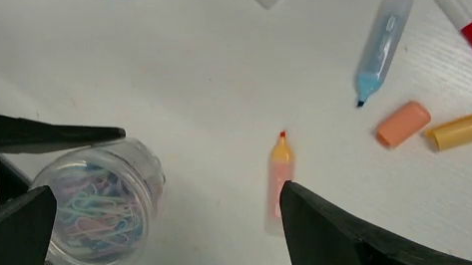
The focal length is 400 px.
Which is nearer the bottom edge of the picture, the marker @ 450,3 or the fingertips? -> the fingertips
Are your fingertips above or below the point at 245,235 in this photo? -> above
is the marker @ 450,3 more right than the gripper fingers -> yes
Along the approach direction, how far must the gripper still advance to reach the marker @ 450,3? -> 8.7 in
